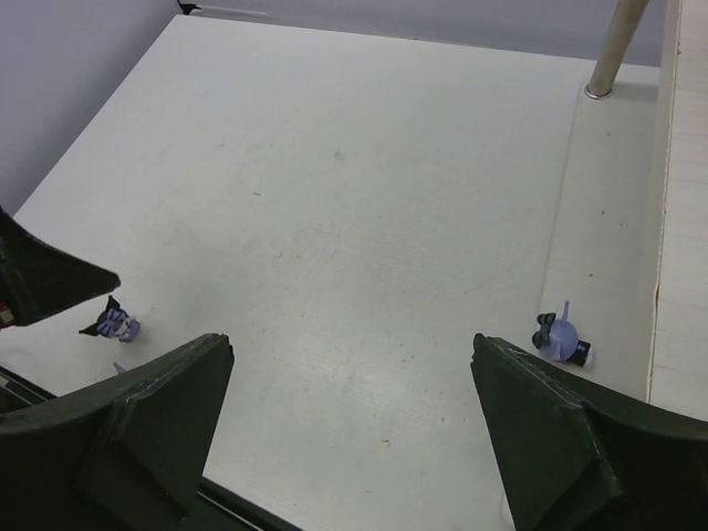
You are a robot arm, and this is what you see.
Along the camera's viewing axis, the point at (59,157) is 78.2 centimeters out.
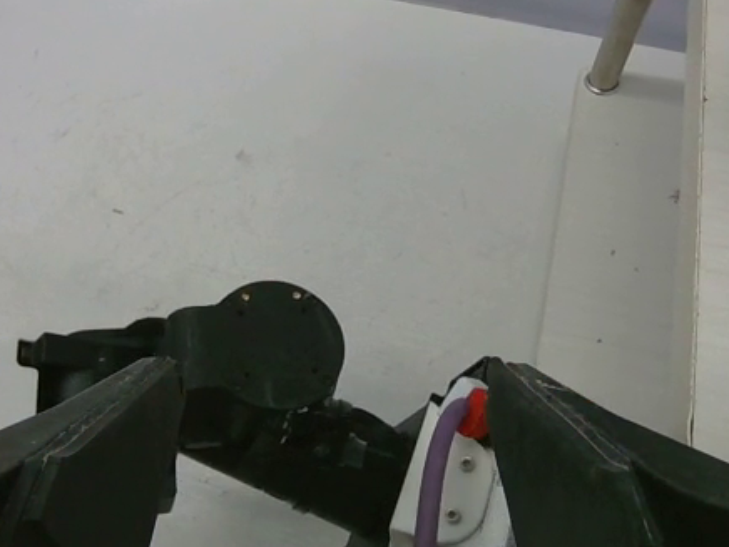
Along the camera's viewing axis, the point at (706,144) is 19.0 centimeters out.
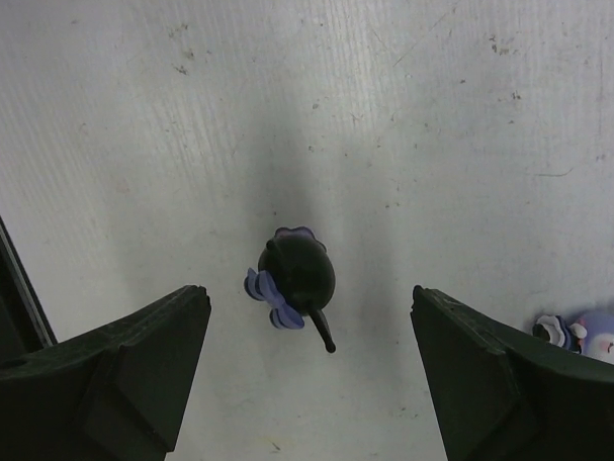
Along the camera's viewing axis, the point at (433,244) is 21.6 centimeters out.
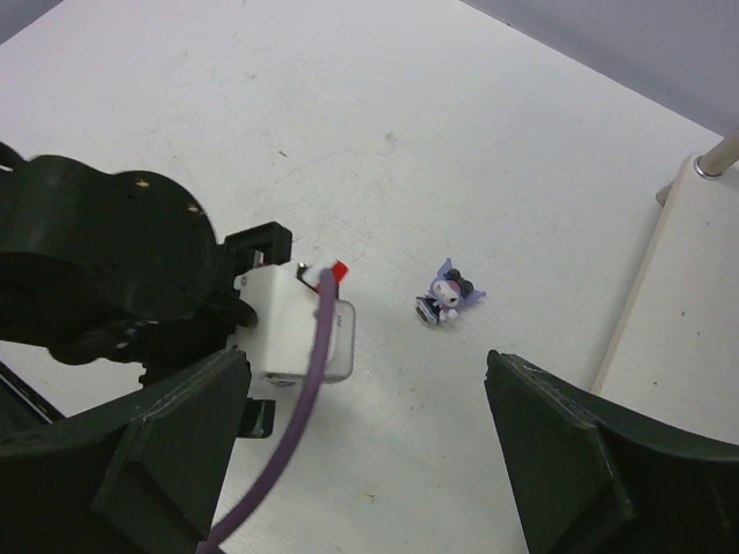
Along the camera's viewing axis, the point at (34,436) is 7.2 centimeters out.
